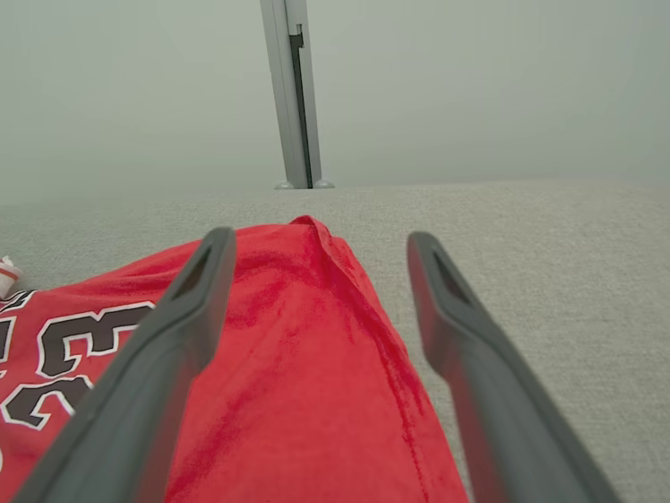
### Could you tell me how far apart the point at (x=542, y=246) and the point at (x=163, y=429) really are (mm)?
325 mm

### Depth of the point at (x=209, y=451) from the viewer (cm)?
20.5 cm

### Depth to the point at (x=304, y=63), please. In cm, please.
66.0 cm

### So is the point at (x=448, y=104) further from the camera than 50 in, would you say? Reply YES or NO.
NO

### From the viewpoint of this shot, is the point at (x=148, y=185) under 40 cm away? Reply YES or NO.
NO

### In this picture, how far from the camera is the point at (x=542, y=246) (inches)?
13.2 in

